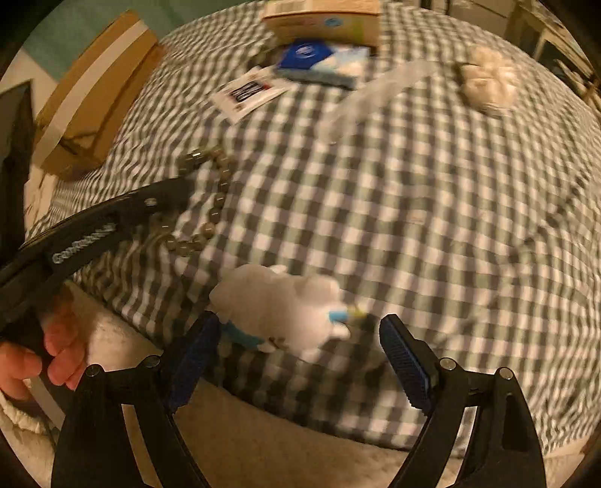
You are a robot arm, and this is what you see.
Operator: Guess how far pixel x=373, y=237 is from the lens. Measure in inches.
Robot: 5.4 in
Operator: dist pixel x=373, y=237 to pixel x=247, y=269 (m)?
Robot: 0.078 m
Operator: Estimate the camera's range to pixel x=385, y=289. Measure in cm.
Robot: 13.0 cm
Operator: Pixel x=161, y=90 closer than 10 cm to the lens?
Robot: No
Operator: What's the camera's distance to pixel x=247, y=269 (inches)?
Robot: 5.1 in
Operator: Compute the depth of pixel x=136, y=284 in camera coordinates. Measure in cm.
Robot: 15.8 cm
